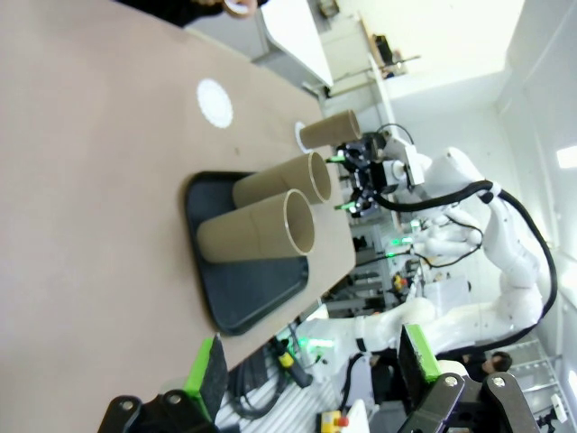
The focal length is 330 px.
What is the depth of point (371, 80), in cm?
372.0
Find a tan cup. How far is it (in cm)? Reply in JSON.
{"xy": [273, 227], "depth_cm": 39.1}
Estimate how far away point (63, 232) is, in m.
0.29
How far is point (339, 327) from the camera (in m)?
0.96
